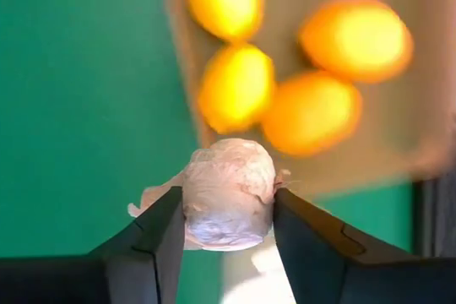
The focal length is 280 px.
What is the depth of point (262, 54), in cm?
20.8
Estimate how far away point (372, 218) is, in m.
0.293
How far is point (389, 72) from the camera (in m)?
0.198
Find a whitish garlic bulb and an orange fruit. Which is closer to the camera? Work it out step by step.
Whitish garlic bulb: pixel (226, 181), depth ≈ 10.0 cm
Orange fruit: pixel (311, 118), depth ≈ 20.3 cm
Comparison: 10.0 < 20.3
Answer: whitish garlic bulb
